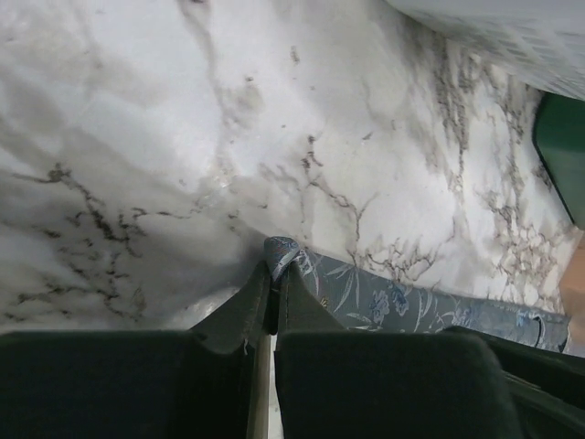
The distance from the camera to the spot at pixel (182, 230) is 12.7 cm.
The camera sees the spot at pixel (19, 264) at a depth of 9.9 cm.
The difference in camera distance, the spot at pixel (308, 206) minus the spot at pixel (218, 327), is 8.1 cm.
